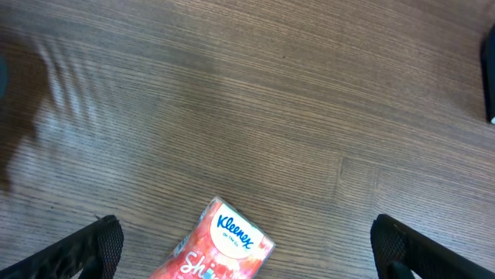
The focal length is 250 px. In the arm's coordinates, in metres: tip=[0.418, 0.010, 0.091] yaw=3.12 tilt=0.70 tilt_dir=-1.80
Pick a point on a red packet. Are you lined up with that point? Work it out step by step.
Red packet: at (224, 251)
Spot straight below the gripper: (227, 215)
Offset right in the image ~ -0.002 m
Offset up in the image ~ -0.022 m
Image right, in the arm's axes = (cos(yaw), sin(yaw)) = (cos(3.12), sin(3.12)) = (-1.000, 0.022)
Image up, in the arm's axes = (-sin(yaw), cos(yaw)) = (-0.022, -1.000)
Move = offset right * image right + offset up * image up = -0.002 * (-1.000, 0.022) + (-0.022) * (-0.022, -1.000) = (0.002, 0.022) m
Goal = tip + move = (0.418, 0.010) + (0.002, 0.022) = (0.420, 0.032) m
Distance to move = sqrt(0.002**2 + 0.022**2) = 0.022 m
Lined up (within 0.02 m)? 0.022 >= 0.02, so no
